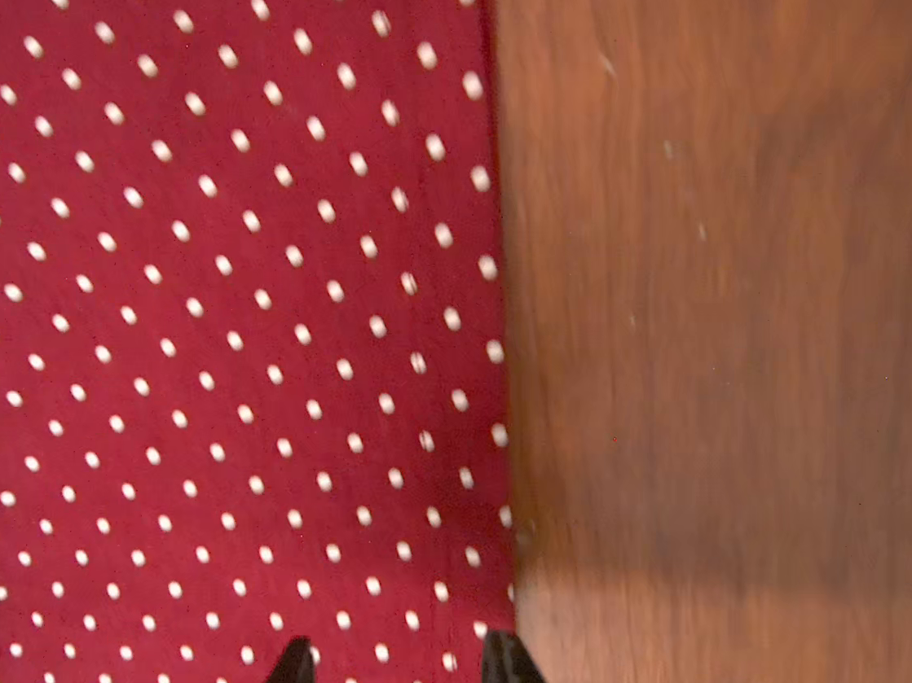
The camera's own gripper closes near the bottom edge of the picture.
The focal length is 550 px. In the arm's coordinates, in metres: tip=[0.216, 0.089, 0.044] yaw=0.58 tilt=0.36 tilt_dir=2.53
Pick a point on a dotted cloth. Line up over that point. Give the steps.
Dotted cloth: at (76, 303)
Where the gripper would land: (444, 572)
Offset right in the image: about -0.092 m
Offset up in the image: about 0.059 m
Image right, in the arm's axes = (cos(yaw), sin(yaw)) = (cos(0.58), sin(0.58)) = (0.836, 0.548)
Image up, in the arm's axes = (-sin(yaw), cos(yaw)) = (-0.548, 0.836)
Move = offset right * image right + offset up * image up = -0.092 * (0.836, 0.548) + 0.059 * (-0.548, 0.836) = (-0.109, -0.001) m
Goal = tip + move = (0.216, 0.089) + (-0.109, -0.001) = (0.107, 0.088) m
Distance to move = sqrt((-0.109)^2 + (-0.001)^2) = 0.109 m
Lined up before the move (within 0.02 m)? 0.109 >= 0.02, so no
